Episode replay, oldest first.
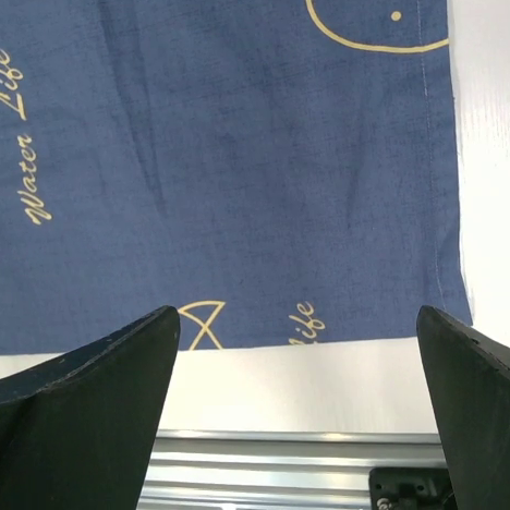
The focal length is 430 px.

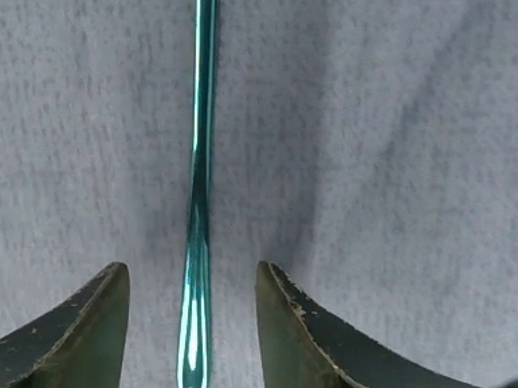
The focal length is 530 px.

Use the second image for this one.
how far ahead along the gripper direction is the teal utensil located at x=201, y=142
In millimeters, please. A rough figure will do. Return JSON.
{"answer_mm": 20}
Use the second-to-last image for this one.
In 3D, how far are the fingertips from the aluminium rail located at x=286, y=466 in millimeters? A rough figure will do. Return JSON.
{"answer_mm": 362}
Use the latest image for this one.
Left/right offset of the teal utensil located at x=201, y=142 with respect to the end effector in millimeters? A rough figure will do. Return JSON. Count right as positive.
{"right_mm": 3}
